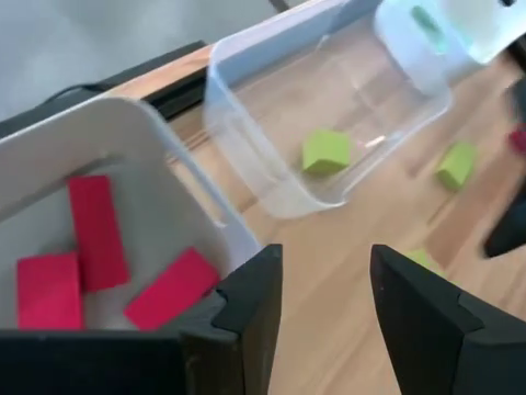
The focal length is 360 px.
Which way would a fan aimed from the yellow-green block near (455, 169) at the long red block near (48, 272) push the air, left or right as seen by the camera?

Left.

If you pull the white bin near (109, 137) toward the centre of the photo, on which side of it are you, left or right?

Right.

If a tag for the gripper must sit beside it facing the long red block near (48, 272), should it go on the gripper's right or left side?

Left.

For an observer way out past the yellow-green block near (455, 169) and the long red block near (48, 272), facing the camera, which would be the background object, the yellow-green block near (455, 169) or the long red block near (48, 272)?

The long red block.

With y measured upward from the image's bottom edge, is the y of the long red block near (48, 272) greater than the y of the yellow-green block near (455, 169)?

No.

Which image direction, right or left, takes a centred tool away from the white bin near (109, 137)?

Right.

